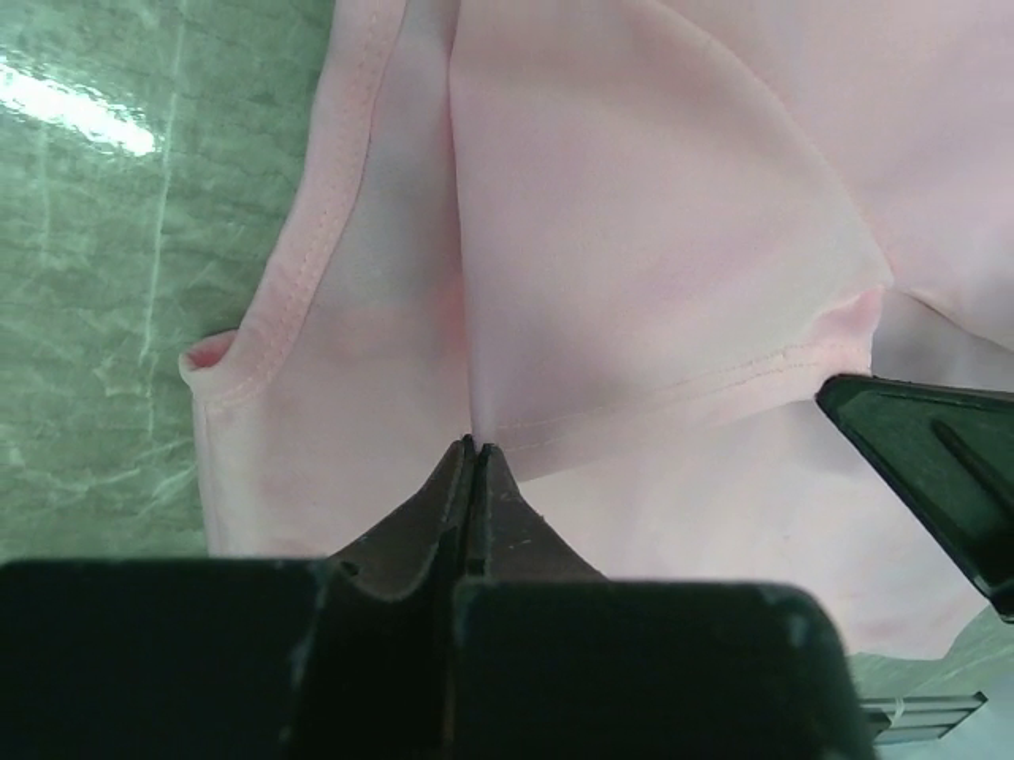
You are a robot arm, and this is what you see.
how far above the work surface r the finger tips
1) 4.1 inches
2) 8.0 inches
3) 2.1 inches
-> 3
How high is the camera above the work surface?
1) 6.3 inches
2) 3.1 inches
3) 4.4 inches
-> 1
